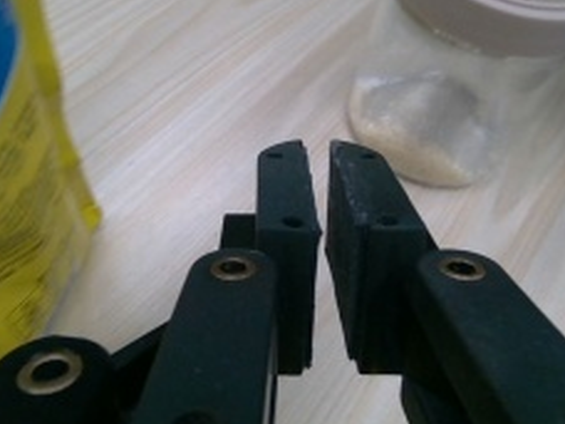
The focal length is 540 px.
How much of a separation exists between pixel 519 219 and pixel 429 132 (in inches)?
2.35

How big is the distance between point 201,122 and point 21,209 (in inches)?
5.22

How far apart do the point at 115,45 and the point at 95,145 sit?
6.8cm

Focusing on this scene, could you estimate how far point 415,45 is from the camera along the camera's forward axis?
19.7 cm

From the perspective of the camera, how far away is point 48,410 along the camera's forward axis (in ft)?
0.17

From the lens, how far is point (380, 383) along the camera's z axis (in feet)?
0.64

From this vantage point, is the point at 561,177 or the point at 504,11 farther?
the point at 561,177

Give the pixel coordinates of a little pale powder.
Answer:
(417, 127)

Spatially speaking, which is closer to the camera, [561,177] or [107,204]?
[107,204]

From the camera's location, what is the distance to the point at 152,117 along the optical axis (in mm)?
250

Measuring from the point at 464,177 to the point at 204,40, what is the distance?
0.498ft

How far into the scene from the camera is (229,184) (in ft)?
0.77

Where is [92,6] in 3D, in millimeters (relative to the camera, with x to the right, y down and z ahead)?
(-105, -114, 291)

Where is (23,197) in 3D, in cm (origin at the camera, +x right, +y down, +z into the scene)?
(-6.2, -0.4, 12.9)

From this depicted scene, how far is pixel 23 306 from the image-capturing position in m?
0.15

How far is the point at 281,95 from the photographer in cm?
26.9

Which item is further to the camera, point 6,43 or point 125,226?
point 125,226

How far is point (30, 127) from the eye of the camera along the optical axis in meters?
0.13
